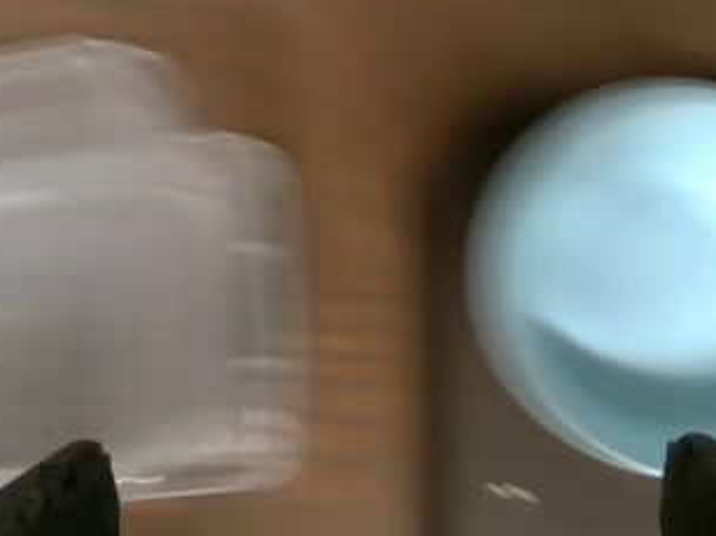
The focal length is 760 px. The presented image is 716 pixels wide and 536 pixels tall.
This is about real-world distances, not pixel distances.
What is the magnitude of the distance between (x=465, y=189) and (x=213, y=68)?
0.136 m

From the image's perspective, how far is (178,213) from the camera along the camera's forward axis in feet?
1.112

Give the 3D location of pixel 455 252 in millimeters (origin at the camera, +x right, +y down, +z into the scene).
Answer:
(40, -6, 306)

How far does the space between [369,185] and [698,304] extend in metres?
0.139

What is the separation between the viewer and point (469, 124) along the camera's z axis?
32.0 centimetres

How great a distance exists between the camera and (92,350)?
1.096 ft

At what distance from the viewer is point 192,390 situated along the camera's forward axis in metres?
0.316

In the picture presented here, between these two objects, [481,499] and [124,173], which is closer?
[481,499]

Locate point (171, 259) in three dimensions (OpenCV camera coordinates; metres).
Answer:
(-0.081, -0.004, 0.335)

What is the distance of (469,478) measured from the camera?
28.8 cm

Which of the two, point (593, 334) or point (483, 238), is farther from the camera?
point (483, 238)

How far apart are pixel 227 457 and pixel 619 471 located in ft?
0.494

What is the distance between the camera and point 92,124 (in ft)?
1.173

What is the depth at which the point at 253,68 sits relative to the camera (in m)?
0.351

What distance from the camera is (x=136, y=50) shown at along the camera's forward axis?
0.368 metres

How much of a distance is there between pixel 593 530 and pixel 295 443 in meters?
0.116

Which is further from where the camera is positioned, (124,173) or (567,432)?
(124,173)

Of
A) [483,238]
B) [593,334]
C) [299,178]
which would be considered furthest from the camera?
[299,178]

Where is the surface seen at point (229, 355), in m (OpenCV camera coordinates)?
(-0.052, 0.035, 0.317)

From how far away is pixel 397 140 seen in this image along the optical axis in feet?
1.070

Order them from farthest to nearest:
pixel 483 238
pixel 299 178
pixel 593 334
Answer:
pixel 299 178 > pixel 483 238 > pixel 593 334

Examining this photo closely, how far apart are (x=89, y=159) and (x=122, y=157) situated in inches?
0.66

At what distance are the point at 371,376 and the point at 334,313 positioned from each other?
0.030 metres
